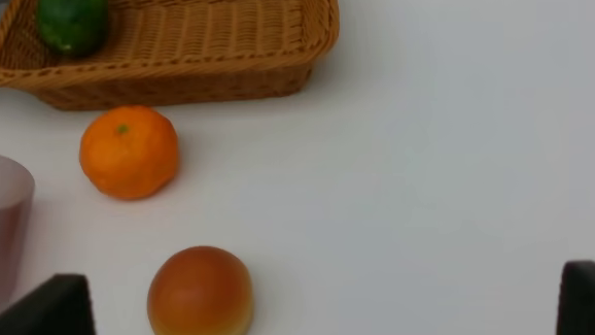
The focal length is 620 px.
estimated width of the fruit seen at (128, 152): 0.070 metres
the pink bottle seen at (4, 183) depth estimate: 0.447 metres
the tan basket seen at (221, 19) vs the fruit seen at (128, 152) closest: the fruit
